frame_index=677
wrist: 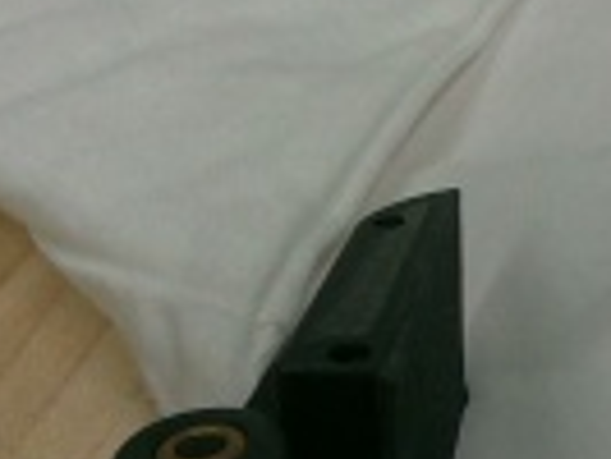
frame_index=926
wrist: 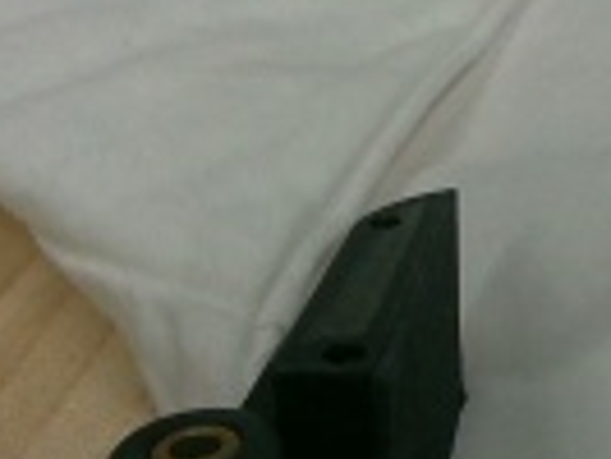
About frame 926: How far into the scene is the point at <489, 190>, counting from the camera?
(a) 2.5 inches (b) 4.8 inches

(b)

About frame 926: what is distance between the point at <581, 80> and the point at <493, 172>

0.7 inches

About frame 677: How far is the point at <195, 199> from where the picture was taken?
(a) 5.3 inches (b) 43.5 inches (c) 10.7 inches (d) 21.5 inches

(a)

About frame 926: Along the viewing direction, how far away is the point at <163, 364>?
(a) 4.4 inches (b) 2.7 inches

(a)

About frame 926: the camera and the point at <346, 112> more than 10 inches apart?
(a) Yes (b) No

(b)

